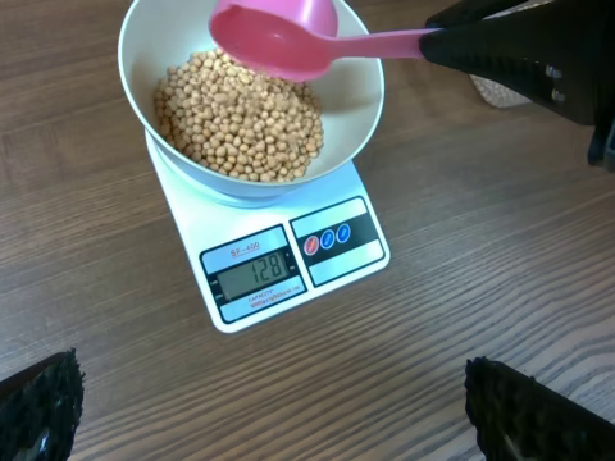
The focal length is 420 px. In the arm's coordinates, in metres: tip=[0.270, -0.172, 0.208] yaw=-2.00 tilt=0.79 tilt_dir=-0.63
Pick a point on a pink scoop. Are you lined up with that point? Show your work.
Pink scoop: at (276, 33)
Going straight down, the gripper lands at: (223, 368)
Error right in the picture: about 0.013 m
Error up in the picture: about 0.181 m
Picture right, in the arm's axes = (cos(yaw), sin(yaw)) = (cos(-2.00), sin(-2.00)) = (-0.416, -0.909)
Picture up, in the arm's axes = (-sin(yaw), cos(yaw)) = (0.909, -0.416)
Move = error right * picture right + error up * picture up = 0.013 * (-0.416, -0.909) + 0.181 * (0.909, -0.416) = (0.159, -0.087) m
New position = tip + move = (0.270, -0.172) + (0.159, -0.087) = (0.429, -0.259) m
Length of the move = sqrt(0.159^2 + (-0.087)^2) = 0.181 m
Lined up (within 0.02 m)? 0.181 >= 0.02, so no
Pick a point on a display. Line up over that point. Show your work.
Display: at (264, 269)
Going straight down, the gripper lands at: (223, 368)
Error right in the picture: about 0.027 m
Error up in the picture: about 0.071 m
Picture right, in the arm's axes = (cos(yaw), sin(yaw)) = (cos(-2.00), sin(-2.00)) = (-0.416, -0.909)
Picture up, in the arm's axes = (-sin(yaw), cos(yaw)) = (0.909, -0.416)
Move = error right * picture right + error up * picture up = 0.027 * (-0.416, -0.909) + 0.071 * (0.909, -0.416) = (0.053, -0.054) m
New position = tip + move = (0.270, -0.172) + (0.053, -0.054) = (0.323, -0.226) m
Length of the move = sqrt(0.053^2 + (-0.054)^2) = 0.076 m
Lined up already (within 0.02 m)? 0.076 >= 0.02, so no
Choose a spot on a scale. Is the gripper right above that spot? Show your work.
Scale: at (281, 249)
Going straight down, the gripper lands at: (223, 368)
Error right in the picture: about 0.038 m
Error up in the picture: about 0.087 m
Picture right, in the arm's axes = (cos(yaw), sin(yaw)) = (cos(-2.00), sin(-2.00)) = (-0.416, -0.909)
Picture up, in the arm's axes = (-sin(yaw), cos(yaw)) = (0.909, -0.416)
Move = error right * picture right + error up * picture up = 0.038 * (-0.416, -0.909) + 0.087 * (0.909, -0.416) = (0.063, -0.071) m
New position = tip + move = (0.270, -0.172) + (0.063, -0.071) = (0.333, -0.243) m
Length of the move = sqrt(0.063^2 + (-0.071)^2) = 0.095 m
Lined up (within 0.02 m)? 0.095 >= 0.02, so no
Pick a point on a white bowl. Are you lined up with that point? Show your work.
White bowl: at (164, 30)
Going straight down, the gripper lands at: (223, 368)
Error right in the picture: about -0.055 m
Error up in the picture: about 0.218 m
Picture right, in the arm's axes = (cos(yaw), sin(yaw)) = (cos(-2.00), sin(-2.00)) = (-0.416, -0.909)
Picture up, in the arm's axes = (-sin(yaw), cos(yaw)) = (0.909, -0.416)
Move = error right * picture right + error up * picture up = -0.055 * (-0.416, -0.909) + 0.218 * (0.909, -0.416) = (0.221, -0.041) m
New position = tip + move = (0.270, -0.172) + (0.221, -0.041) = (0.491, -0.213) m
Length of the move = sqrt(0.221^2 + (-0.041)^2) = 0.225 m
Lined up (within 0.02 m)? 0.225 >= 0.02, so no
